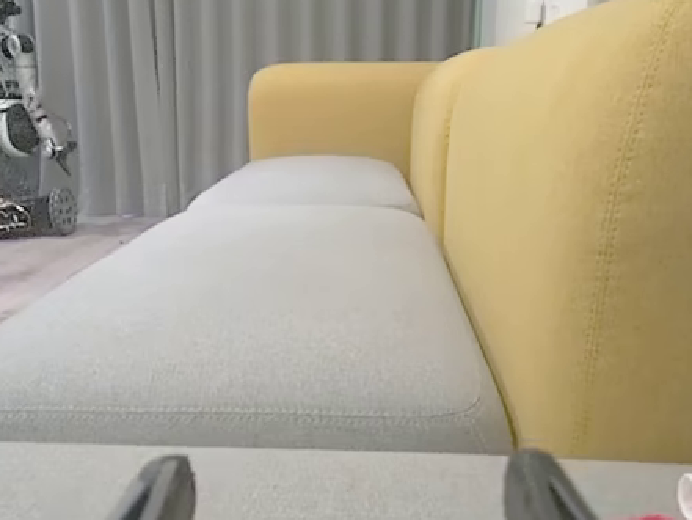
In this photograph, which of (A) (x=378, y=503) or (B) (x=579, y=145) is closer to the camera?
(A) (x=378, y=503)

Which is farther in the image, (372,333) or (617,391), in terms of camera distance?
(372,333)

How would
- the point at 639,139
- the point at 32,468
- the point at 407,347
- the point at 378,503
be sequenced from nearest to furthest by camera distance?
the point at 378,503, the point at 32,468, the point at 639,139, the point at 407,347

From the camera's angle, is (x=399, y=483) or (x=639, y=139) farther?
(x=639, y=139)

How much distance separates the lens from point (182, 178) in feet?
12.784

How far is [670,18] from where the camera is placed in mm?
561

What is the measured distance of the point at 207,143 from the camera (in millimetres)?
3872

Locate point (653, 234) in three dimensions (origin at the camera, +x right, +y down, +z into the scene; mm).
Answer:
(212, -16, 549)

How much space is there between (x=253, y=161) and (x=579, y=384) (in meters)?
2.475

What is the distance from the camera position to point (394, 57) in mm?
3780

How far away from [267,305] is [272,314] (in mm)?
36

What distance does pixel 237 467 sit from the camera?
1.458 feet

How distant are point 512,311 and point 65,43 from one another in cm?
351.8

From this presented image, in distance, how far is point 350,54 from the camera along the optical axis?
377.7 centimetres

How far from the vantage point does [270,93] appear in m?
3.044

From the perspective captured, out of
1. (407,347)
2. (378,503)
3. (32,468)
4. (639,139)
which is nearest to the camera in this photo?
(378,503)

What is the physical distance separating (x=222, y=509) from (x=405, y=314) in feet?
1.599

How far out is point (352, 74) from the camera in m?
2.961

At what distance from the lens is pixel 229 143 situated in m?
3.871

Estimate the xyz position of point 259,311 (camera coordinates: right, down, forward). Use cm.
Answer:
(-8.9, 5.4, 80.7)

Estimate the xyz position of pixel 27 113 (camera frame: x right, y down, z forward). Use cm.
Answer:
(-134.8, -60.4, 343.7)

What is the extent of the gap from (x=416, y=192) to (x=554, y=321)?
1641 millimetres

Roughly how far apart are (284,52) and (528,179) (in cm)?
319.2
